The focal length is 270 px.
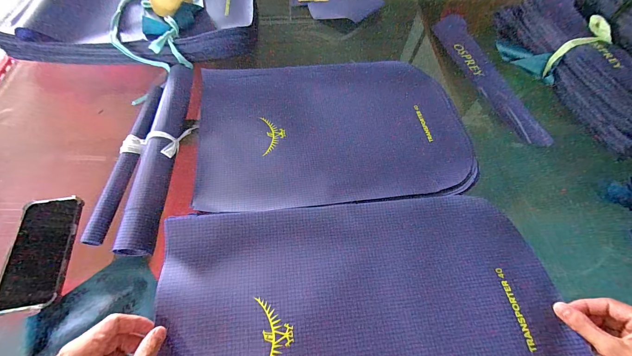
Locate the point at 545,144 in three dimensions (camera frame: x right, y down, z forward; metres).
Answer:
(0.481, -0.070, 0.577)

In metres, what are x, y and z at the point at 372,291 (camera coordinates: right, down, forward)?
(0.089, 0.178, 0.430)

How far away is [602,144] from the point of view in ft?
1.851

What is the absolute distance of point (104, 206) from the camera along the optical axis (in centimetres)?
43.6

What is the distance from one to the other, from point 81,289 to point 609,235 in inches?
36.08

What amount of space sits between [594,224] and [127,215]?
0.853 m

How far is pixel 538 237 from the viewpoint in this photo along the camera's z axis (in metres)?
0.656

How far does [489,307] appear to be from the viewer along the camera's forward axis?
373 millimetres

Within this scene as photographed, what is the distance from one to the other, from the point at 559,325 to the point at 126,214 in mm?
610

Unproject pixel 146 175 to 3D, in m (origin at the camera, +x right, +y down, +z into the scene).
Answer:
(-0.276, -0.004, 0.446)

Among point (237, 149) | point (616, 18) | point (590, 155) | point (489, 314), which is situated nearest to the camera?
point (489, 314)

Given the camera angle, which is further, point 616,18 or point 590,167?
point 616,18

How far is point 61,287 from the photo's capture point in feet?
1.288

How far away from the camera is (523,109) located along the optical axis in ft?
2.057

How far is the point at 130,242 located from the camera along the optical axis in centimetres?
39.9

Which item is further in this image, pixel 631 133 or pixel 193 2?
pixel 193 2

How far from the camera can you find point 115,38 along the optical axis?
583 mm

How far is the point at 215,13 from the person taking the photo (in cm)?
67.8

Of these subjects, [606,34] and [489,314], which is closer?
[489,314]

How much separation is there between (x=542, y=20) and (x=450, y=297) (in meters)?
0.730

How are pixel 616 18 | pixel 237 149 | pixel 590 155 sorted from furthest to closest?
pixel 616 18 → pixel 590 155 → pixel 237 149

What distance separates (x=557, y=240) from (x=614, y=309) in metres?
0.347

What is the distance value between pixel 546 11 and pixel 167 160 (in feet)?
3.086
